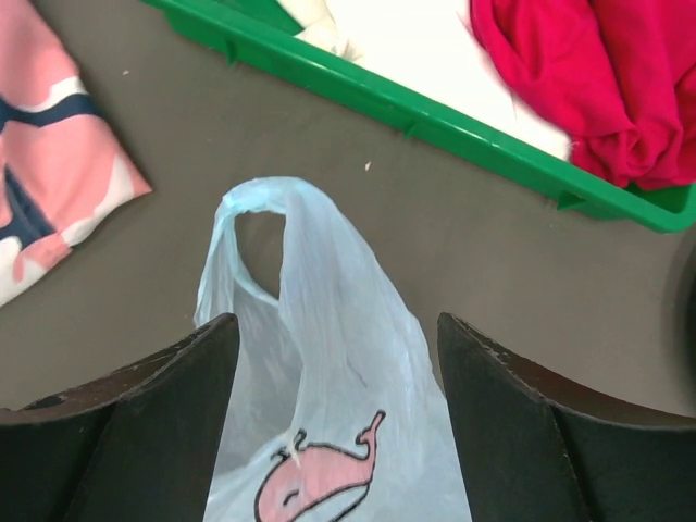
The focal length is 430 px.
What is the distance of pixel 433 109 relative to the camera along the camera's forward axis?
0.24 meters

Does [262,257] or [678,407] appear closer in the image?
[262,257]

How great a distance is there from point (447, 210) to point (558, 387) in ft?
0.75

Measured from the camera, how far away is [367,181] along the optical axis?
0.29 meters

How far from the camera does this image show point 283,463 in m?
0.18

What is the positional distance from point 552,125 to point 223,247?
0.22 metres

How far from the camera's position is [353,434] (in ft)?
0.61

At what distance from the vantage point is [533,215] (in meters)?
0.31

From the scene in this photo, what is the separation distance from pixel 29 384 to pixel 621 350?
0.41 m

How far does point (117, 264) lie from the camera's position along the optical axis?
265 mm

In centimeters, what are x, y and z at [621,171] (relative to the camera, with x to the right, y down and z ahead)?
(16.8, -5.7, 25.9)

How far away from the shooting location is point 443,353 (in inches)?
5.59

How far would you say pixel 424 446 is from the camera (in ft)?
0.75

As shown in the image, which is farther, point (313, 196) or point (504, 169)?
point (504, 169)

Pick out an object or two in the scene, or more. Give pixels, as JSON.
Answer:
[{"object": "handle", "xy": [268, 219]}]

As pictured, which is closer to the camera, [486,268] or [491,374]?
[491,374]

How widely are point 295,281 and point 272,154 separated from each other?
5.19 inches

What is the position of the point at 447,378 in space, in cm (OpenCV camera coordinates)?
(3.2, 3.6, 13.5)
